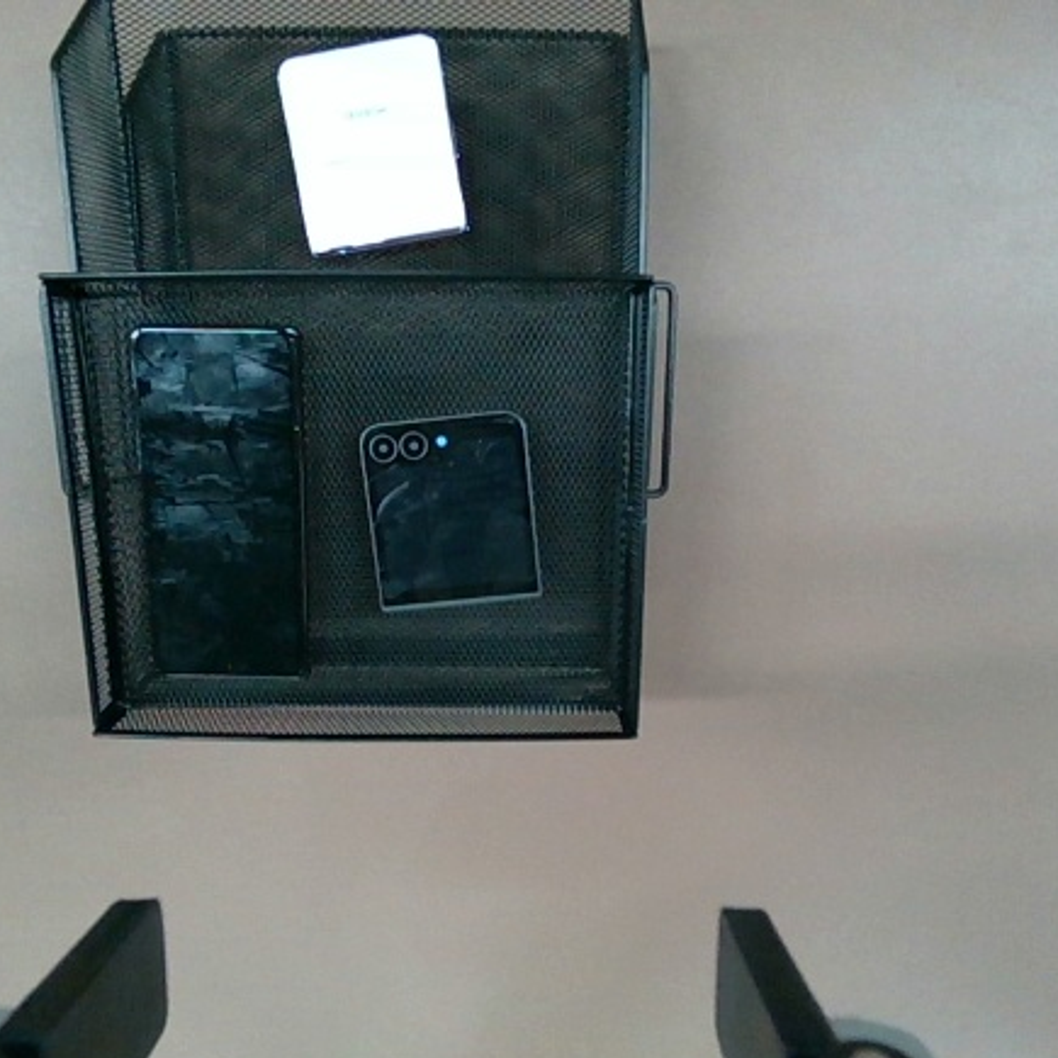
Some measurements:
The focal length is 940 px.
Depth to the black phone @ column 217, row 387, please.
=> Approximately 15.8in
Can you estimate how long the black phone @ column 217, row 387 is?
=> Approximately 6.1in
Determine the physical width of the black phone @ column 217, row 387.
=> Approximately 2.7in
